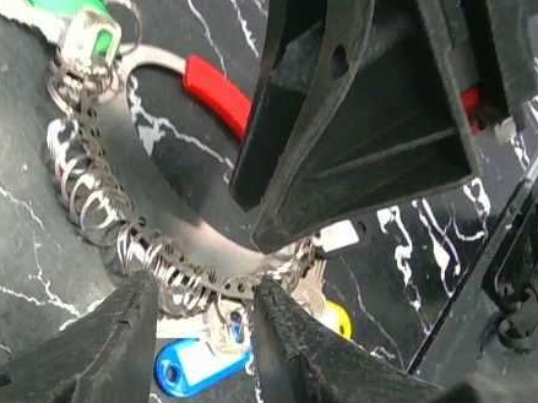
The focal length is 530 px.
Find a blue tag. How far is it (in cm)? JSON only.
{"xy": [189, 368], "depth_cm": 21.8}
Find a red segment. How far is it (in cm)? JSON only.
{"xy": [204, 80], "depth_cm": 24.7}
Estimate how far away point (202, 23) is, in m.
0.261
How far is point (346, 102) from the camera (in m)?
0.161
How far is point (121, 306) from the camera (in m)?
0.112
